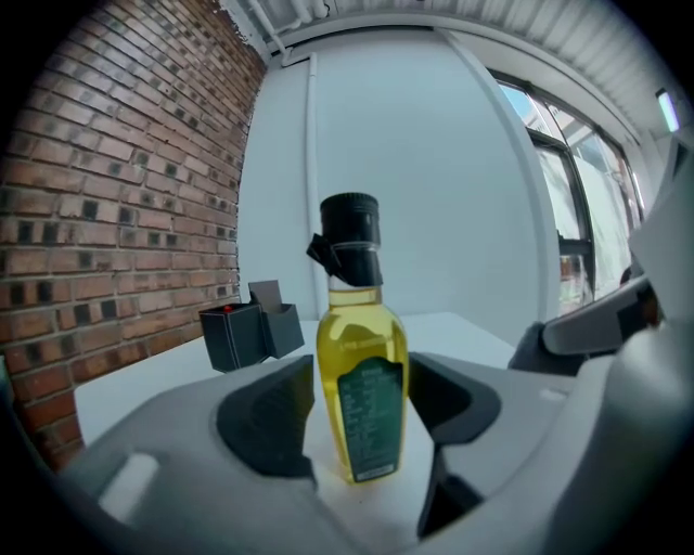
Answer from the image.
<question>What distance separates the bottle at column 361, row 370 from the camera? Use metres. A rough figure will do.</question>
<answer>It's roughly 0.07 meters from the lens.</answer>
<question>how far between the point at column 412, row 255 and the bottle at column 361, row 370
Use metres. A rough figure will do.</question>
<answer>My estimate is 0.50 meters.</answer>
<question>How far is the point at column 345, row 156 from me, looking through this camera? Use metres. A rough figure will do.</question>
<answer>About 0.54 meters.</answer>
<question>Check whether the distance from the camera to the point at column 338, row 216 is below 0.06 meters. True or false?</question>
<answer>False</answer>
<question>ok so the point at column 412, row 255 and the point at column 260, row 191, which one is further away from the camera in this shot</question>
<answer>the point at column 260, row 191</answer>
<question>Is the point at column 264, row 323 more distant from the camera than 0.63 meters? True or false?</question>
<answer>False</answer>
